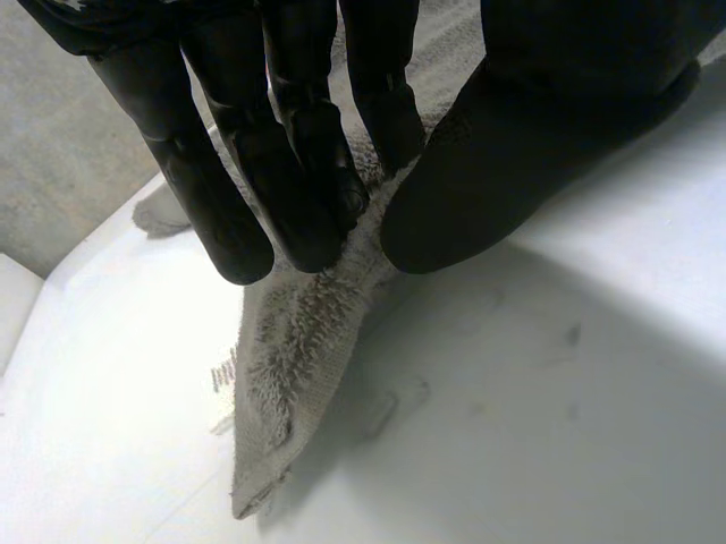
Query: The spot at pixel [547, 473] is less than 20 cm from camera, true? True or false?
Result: True
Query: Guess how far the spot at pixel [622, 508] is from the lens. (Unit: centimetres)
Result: Approximately 7.9 cm.
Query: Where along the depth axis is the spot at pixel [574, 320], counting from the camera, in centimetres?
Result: Roughly 10.7 cm from the viewpoint.
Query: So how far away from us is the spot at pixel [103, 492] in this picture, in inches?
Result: About 6.9 in from the camera.
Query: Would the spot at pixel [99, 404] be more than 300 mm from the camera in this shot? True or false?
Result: False
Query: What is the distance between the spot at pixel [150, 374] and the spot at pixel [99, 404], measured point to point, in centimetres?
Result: Somewhere around 4.0 cm.
